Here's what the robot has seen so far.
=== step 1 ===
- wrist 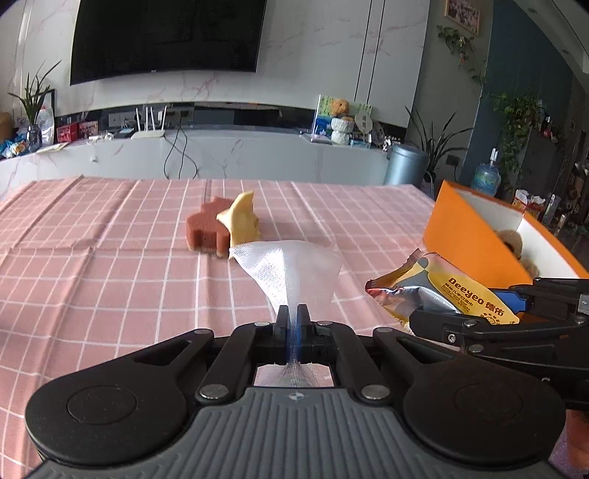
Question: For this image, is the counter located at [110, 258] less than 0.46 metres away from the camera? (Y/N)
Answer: Y

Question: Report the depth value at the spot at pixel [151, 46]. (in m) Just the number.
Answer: 1.10

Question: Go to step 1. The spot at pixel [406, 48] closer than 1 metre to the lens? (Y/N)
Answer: N

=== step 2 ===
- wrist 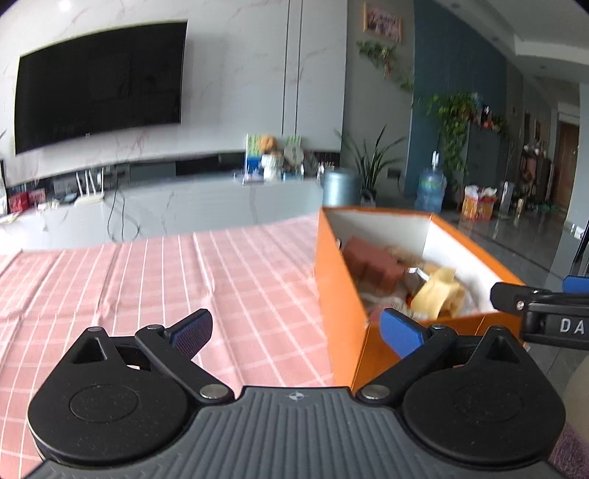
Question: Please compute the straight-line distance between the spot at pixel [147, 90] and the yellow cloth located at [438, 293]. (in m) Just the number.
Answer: 1.71

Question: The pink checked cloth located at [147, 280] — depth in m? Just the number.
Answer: 0.42

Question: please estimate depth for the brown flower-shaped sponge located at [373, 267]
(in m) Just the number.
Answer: 0.30

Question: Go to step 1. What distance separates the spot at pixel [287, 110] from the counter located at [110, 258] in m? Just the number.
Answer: 1.61

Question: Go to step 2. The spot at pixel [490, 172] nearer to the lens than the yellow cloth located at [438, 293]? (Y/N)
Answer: N

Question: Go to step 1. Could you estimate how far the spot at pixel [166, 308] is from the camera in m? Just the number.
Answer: 0.26

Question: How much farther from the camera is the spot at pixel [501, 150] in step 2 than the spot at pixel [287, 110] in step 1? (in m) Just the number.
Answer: 0.90

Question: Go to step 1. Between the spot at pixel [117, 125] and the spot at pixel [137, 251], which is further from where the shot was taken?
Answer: spot at pixel [117, 125]

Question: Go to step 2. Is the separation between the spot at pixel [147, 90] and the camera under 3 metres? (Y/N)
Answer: Y

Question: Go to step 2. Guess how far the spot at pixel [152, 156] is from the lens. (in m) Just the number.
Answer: 1.51

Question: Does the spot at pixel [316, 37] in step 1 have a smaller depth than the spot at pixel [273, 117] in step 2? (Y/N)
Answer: Y

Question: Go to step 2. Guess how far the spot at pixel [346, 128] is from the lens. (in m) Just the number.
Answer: 2.00

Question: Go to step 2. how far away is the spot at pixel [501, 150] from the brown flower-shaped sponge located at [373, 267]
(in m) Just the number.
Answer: 3.52

